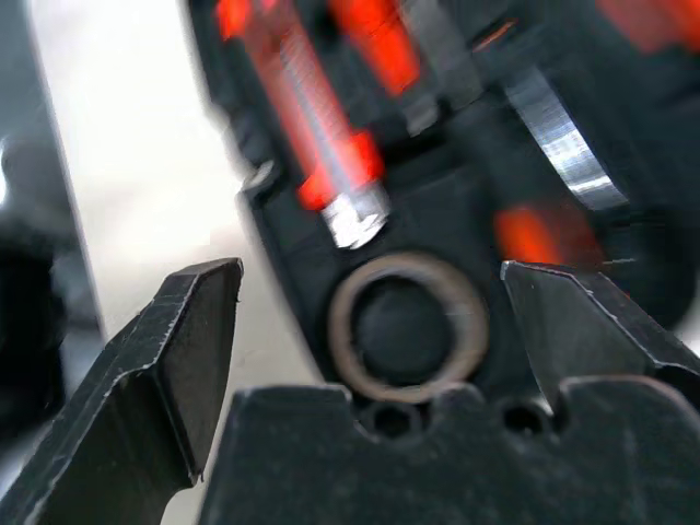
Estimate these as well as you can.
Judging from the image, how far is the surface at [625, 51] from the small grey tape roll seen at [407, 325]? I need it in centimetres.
11.8
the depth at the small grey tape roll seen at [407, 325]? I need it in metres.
0.140
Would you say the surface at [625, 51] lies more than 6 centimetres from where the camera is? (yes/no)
yes
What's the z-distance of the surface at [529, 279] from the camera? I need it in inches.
3.6
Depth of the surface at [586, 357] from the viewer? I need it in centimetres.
7.3
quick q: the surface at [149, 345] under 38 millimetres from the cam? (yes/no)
no
